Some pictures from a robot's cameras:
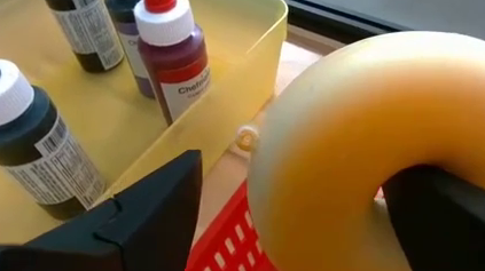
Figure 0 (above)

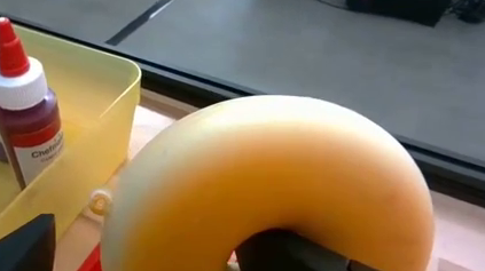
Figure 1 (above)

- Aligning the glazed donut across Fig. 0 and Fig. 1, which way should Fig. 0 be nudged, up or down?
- down
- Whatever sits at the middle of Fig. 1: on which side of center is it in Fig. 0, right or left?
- right
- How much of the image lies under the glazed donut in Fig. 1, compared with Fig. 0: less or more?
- less
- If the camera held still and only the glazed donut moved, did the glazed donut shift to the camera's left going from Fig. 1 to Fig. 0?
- no
